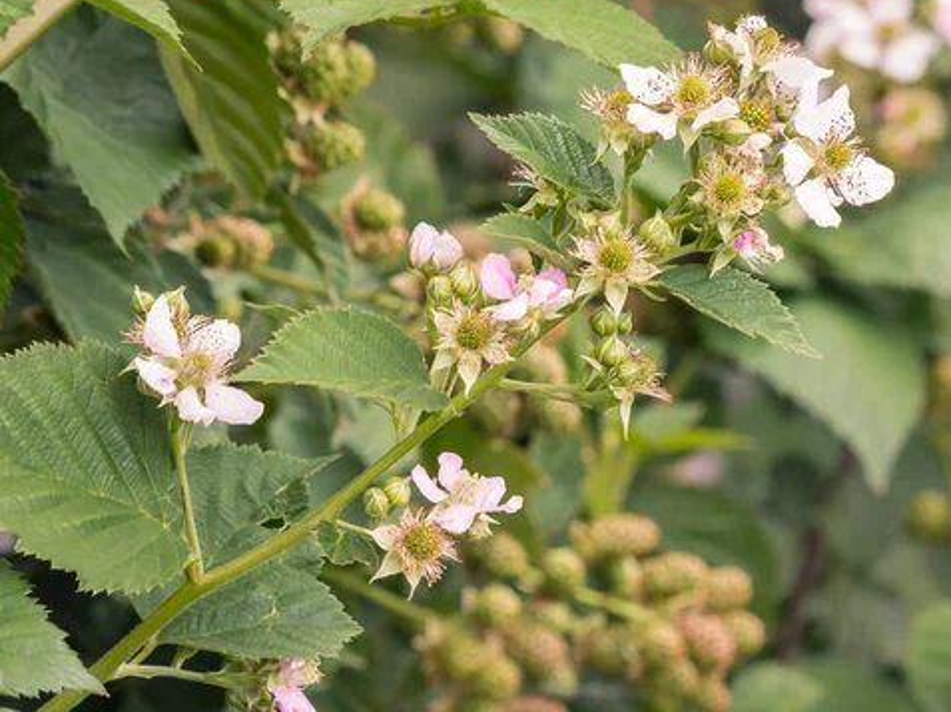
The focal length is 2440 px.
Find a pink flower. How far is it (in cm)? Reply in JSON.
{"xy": [192, 365], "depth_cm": 40.6}
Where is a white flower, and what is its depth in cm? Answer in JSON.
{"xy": [832, 162], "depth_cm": 41.7}
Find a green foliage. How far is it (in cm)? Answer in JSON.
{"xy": [581, 22], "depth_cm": 44.7}
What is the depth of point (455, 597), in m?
0.608
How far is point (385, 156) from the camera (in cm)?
65.9
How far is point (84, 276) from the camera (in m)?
0.482
